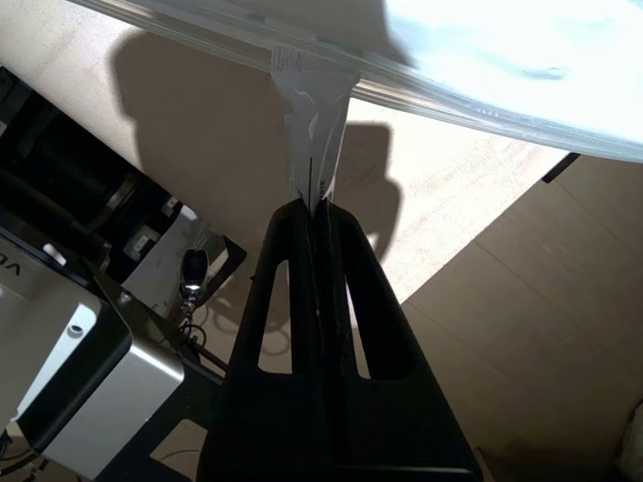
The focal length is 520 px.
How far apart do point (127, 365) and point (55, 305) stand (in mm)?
77

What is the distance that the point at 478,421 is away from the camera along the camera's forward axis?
1.483 metres

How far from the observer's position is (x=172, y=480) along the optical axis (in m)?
0.462

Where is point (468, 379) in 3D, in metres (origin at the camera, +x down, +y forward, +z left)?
(0.362, 1.411, -0.380)

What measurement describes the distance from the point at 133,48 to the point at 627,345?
59.49 inches

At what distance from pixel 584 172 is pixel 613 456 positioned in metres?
0.923

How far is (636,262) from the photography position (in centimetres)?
130.0

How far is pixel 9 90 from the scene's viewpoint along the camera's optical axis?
0.729 metres

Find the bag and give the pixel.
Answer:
[515,49]

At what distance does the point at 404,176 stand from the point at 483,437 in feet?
4.695

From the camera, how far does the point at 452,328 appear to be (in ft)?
4.368

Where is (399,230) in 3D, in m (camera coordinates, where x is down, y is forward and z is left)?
(-0.006, 0.279, -0.040)

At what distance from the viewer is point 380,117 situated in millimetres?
252

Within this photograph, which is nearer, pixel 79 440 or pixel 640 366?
pixel 79 440

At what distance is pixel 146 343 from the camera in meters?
0.403

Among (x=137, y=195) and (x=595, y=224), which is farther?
(x=595, y=224)

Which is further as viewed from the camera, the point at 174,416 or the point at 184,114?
the point at 174,416

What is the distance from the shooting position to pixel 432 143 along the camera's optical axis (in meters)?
0.261
